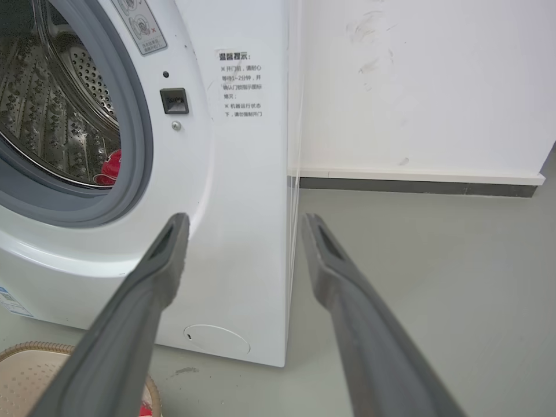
| the spot at pixel (148, 112) vs the spot at pixel (77, 136) farther | the spot at pixel (77, 136) |
| larger camera distance the spot at pixel (359, 301) or the spot at pixel (97, 117) | the spot at pixel (97, 117) |
| point-to-point distance the spot at pixel (77, 136)–the spot at pixel (148, 112) | 0.523 m |
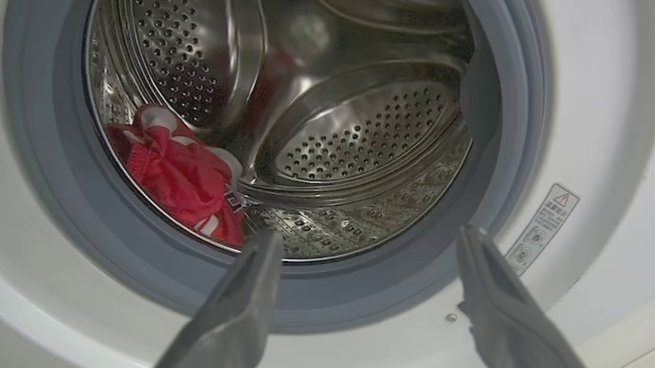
| the spot at pixel (298, 137) vs the spot at pixel (653, 171) farther | the spot at pixel (298, 137) |
| larger camera distance the spot at pixel (283, 345) or the spot at pixel (161, 167) | the spot at pixel (161, 167) |
| point-to-point distance the spot at pixel (161, 167)–the spot at pixel (613, 182) | 0.413 m |
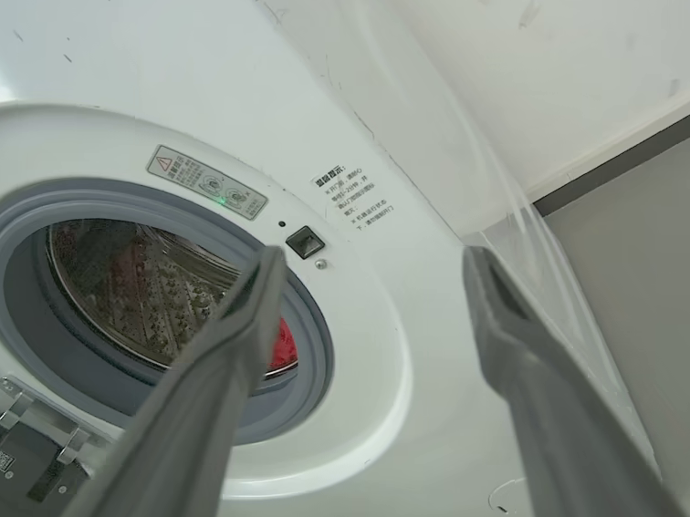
| the spot at pixel (583, 402) vs the spot at pixel (117, 123) farther | the spot at pixel (117, 123) |
| larger camera distance the spot at pixel (408, 250) or the spot at pixel (96, 398) | the spot at pixel (96, 398) |
| point-to-point distance the spot at pixel (392, 14)–the spot at pixel (583, 402) | 0.657 m |
